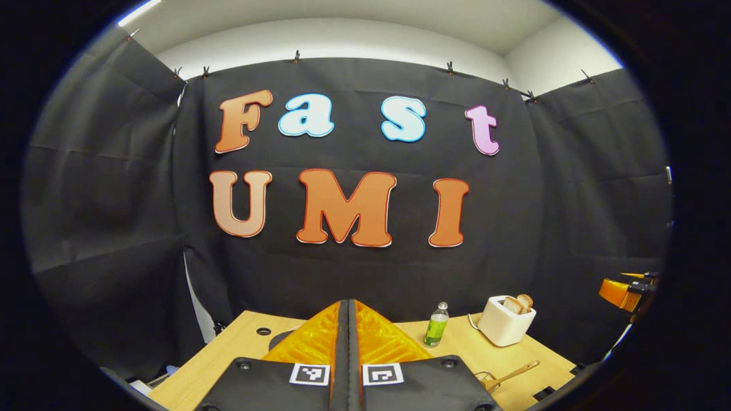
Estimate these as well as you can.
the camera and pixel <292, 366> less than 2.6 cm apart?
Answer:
No
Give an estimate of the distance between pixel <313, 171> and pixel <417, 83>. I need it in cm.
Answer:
66.5
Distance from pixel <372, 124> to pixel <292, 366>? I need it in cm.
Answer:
88.5
